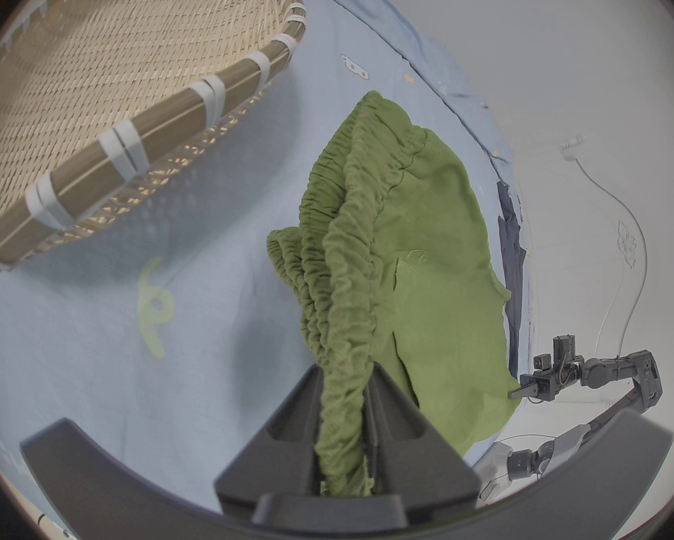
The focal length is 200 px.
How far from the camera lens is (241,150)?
12.0 cm

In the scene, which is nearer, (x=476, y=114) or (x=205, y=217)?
(x=205, y=217)

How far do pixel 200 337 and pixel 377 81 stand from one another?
374 mm

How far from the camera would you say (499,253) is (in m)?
0.452

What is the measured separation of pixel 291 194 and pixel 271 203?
1.8 centimetres

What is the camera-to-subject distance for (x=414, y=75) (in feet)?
1.088

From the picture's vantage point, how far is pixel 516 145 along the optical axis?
96.1 cm

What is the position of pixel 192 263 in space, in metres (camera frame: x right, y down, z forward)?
(-0.081, -0.003, 0.100)

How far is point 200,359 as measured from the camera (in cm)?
9.7

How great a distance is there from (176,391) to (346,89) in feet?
1.033

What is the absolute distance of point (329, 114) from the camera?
0.168 metres

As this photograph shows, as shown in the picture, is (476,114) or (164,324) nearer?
(164,324)

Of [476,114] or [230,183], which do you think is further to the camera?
[476,114]

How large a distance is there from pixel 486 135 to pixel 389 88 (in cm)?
54.0

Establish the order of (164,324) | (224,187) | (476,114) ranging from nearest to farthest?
(164,324), (224,187), (476,114)

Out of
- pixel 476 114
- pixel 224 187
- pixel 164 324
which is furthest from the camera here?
pixel 476 114

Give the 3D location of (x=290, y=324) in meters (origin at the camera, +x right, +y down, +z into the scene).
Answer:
(-0.030, 0.035, 0.129)

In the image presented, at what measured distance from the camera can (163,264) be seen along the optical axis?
9.1 centimetres

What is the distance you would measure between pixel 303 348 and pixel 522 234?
119.6 cm

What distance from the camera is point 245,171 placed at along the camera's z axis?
12.1 centimetres

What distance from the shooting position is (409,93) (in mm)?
286

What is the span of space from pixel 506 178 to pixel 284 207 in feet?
3.118

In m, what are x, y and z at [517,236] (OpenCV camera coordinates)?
(0.641, -0.110, 0.562)
